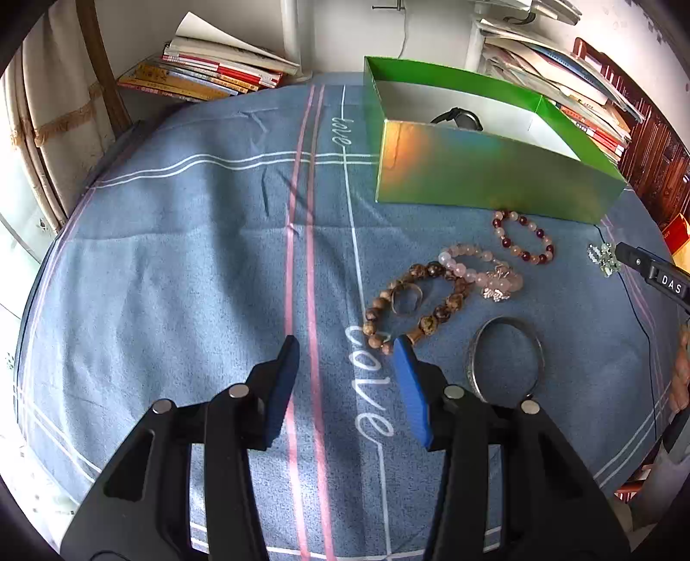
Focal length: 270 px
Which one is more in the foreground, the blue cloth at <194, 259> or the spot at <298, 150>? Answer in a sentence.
Between the blue cloth at <194, 259> and the spot at <298, 150>, the lens is nearest to the blue cloth at <194, 259>.
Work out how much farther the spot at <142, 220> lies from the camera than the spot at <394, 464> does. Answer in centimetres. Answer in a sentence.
The spot at <142, 220> is more remote from the camera than the spot at <394, 464> by 9.0 cm.
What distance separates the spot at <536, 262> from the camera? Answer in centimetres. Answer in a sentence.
Looking through the camera, the spot at <536, 262> is about 17.2 cm away.
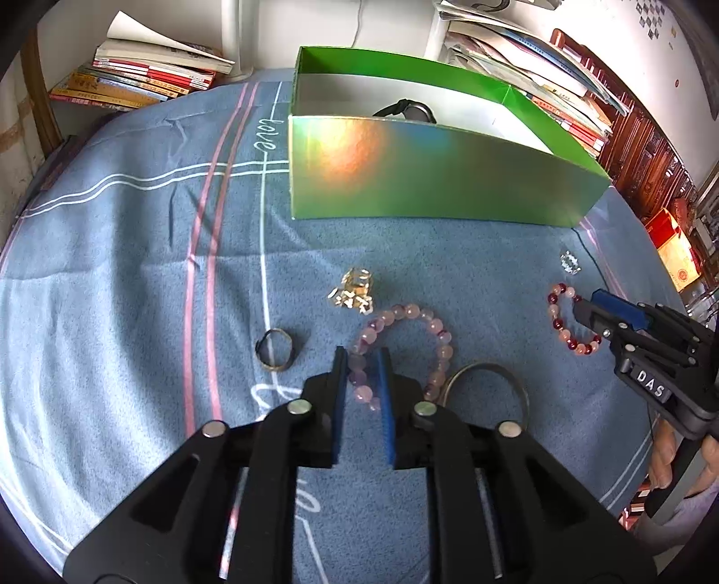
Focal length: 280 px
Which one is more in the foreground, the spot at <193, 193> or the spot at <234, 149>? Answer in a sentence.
Between the spot at <193, 193> and the spot at <234, 149>, the lens is nearest to the spot at <193, 193>.
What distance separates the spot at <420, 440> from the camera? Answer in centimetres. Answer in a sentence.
Looking through the camera, the spot at <420, 440> is about 6.8 cm away.
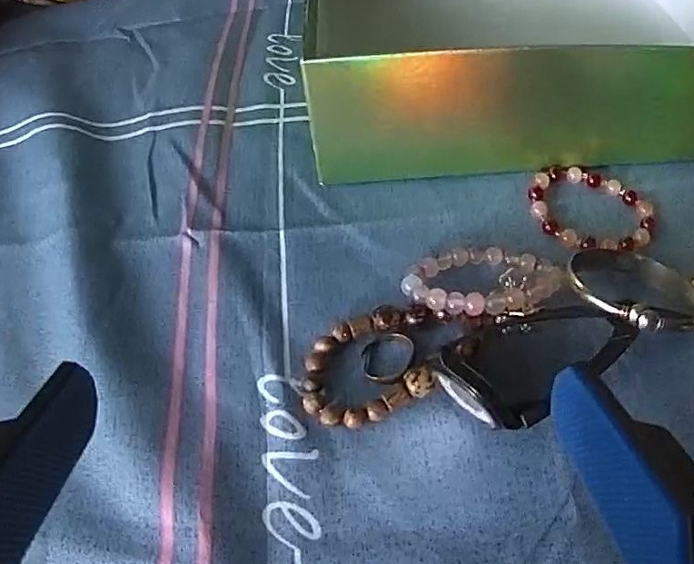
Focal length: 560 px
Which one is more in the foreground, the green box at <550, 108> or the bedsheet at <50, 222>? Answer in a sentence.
Between the green box at <550, 108> and the bedsheet at <50, 222>, the lens is nearest to the green box.
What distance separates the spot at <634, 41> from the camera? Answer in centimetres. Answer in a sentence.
Looking through the camera, the spot at <634, 41> is about 32.3 cm away.
